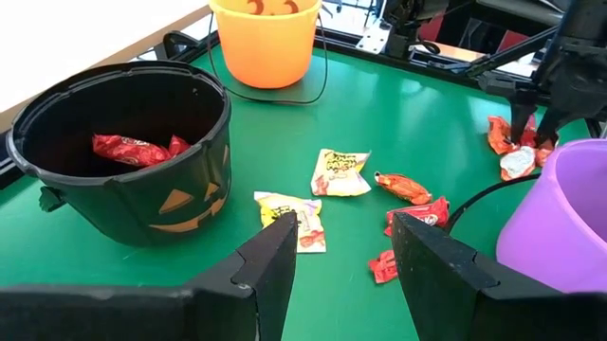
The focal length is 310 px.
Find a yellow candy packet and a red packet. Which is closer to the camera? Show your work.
Yellow candy packet: at (338, 180), depth ≈ 38.6 cm
Red packet: at (382, 265), depth ≈ 31.5 cm
Comparison: 31.5 < 38.6
Closer: red packet
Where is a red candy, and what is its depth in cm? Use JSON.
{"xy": [431, 213], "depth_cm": 35.6}
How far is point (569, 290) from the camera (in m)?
0.236
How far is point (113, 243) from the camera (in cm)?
32.5
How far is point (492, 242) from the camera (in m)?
0.357
